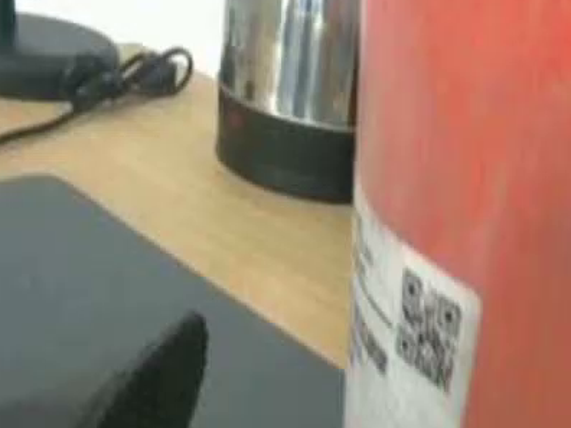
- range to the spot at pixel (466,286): 3.6 inches
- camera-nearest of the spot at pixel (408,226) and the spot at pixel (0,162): the spot at pixel (408,226)
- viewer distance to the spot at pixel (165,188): 20.1 inches
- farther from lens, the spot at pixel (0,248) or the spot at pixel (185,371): the spot at pixel (0,248)
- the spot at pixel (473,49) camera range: 3.5 inches
